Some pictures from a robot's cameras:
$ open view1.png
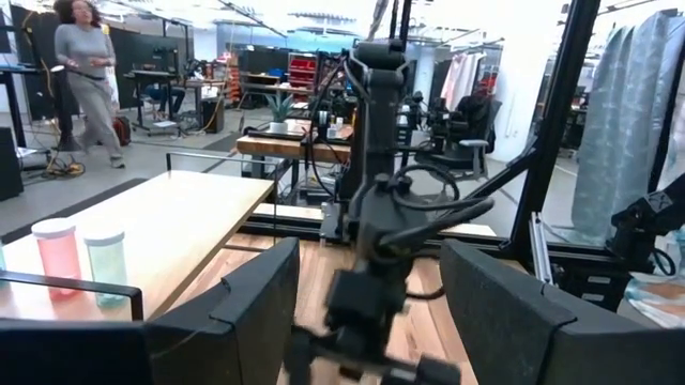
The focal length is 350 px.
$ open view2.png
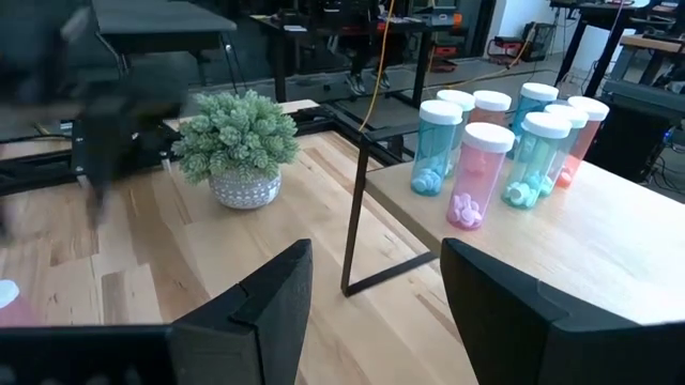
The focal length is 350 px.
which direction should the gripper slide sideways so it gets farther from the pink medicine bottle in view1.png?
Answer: right
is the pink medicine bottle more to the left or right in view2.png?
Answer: right
